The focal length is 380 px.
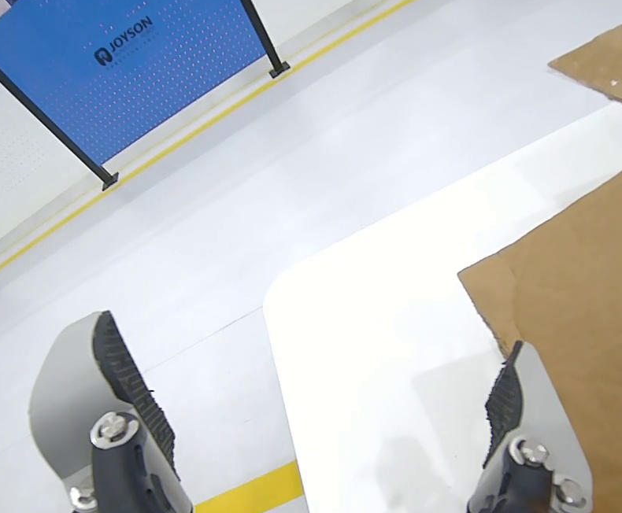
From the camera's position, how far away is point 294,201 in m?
1.729

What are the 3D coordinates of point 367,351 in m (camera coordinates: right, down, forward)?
(0.052, 0.087, 0.342)

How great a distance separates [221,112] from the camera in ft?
8.885

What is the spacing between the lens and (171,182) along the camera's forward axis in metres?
2.374

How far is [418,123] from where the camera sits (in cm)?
172.2

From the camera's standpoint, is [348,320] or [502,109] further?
[502,109]

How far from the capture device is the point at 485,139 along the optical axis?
1489mm

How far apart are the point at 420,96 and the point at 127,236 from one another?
167.9 centimetres

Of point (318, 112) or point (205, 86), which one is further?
point (205, 86)

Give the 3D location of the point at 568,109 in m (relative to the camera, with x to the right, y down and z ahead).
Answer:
(0.929, -0.533, 1.418)

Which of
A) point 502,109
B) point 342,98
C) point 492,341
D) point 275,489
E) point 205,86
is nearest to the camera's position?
point 492,341

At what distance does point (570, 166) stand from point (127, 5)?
2.684m

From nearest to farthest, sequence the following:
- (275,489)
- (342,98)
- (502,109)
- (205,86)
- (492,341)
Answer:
(492,341) → (275,489) → (502,109) → (342,98) → (205,86)

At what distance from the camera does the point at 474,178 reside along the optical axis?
438 mm

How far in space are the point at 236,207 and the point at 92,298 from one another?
0.886 meters

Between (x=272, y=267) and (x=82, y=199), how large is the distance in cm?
204.8

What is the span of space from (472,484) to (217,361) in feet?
3.951

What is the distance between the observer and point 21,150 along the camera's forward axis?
102.42 inches

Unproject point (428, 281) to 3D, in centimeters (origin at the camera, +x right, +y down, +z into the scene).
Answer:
(11.5, 2.4, 36.9)

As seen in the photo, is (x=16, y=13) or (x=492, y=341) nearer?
(x=492, y=341)

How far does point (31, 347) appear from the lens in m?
1.876

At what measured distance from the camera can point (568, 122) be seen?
4.515 ft

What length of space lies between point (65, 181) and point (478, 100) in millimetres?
2698
